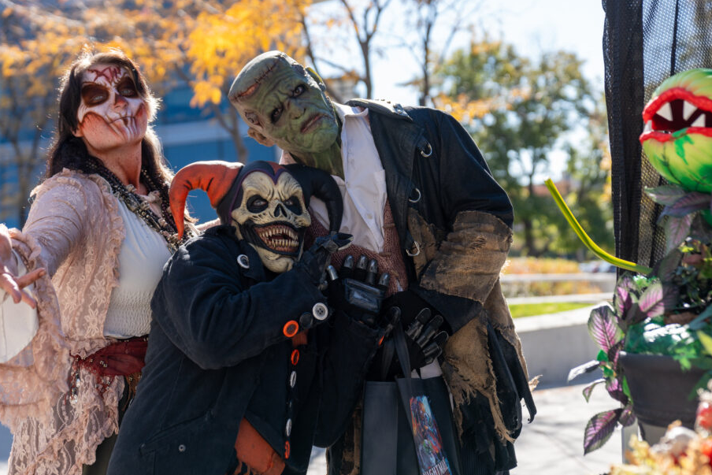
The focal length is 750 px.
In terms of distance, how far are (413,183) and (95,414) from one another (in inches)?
49.9

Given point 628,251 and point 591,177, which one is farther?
point 591,177

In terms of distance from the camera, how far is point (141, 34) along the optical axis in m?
9.89

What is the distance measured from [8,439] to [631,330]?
19.4 feet

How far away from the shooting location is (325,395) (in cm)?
208

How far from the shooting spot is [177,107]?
24384mm

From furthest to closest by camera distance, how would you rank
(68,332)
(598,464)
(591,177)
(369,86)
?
(591,177)
(369,86)
(598,464)
(68,332)

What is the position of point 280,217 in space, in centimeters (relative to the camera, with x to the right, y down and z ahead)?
(-20, -5, 201)

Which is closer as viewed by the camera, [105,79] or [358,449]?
[358,449]

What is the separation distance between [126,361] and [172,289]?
71cm

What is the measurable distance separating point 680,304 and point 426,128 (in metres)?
1.09

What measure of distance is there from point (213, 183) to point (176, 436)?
0.70m

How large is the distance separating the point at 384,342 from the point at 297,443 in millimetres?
369

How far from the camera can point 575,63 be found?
3046 centimetres

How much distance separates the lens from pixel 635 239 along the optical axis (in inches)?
84.4

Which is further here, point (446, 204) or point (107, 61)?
point (107, 61)

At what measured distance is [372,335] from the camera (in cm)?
203

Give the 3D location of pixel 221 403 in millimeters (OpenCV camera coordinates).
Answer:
(-333, 412, 1864)

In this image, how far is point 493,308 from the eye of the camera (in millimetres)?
2358

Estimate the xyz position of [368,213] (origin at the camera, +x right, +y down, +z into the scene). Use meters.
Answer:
(0.04, -0.07, 2.24)

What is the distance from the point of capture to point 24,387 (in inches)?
87.9

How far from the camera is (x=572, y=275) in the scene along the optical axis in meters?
16.4

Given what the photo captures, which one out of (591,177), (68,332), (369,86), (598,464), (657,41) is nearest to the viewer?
(657,41)
